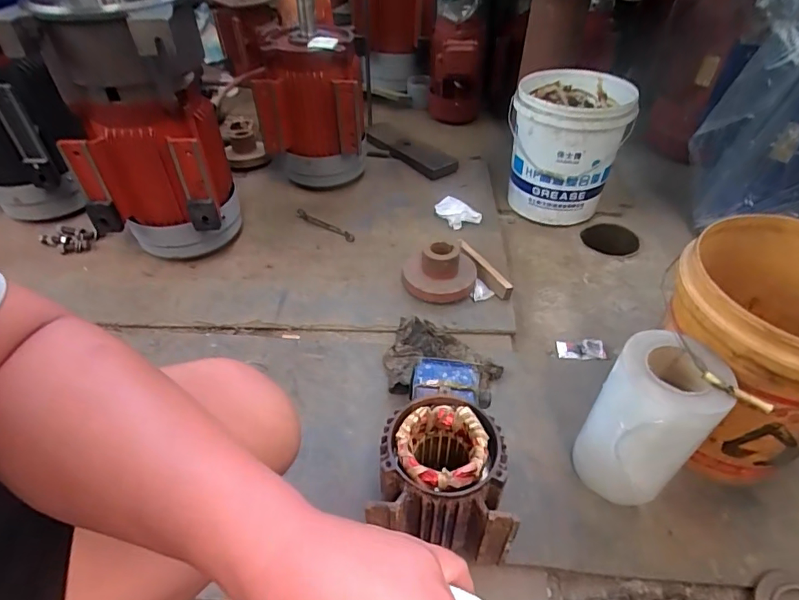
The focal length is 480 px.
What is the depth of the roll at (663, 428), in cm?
69.0
